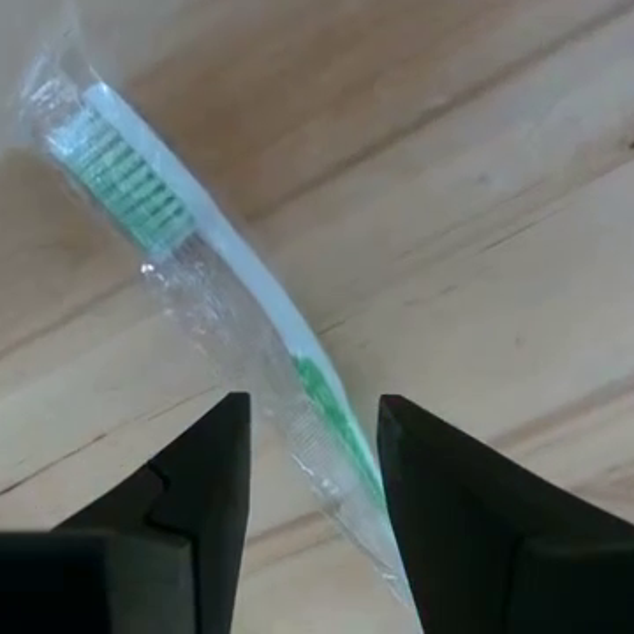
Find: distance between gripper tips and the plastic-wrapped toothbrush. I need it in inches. About 1.3 inches
